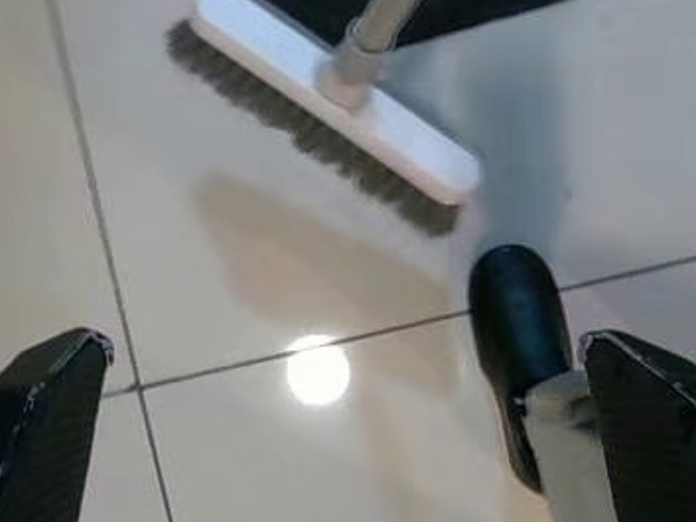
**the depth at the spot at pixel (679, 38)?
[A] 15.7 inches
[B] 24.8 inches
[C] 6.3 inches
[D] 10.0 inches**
[B] 24.8 inches

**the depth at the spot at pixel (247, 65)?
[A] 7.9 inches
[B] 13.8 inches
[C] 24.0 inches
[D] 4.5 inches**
[C] 24.0 inches

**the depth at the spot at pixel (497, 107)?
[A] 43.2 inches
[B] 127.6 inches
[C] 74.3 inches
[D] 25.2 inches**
[D] 25.2 inches

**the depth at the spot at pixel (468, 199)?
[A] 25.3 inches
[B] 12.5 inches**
[A] 25.3 inches

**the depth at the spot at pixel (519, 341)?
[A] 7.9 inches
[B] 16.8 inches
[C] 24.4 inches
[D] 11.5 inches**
[C] 24.4 inches

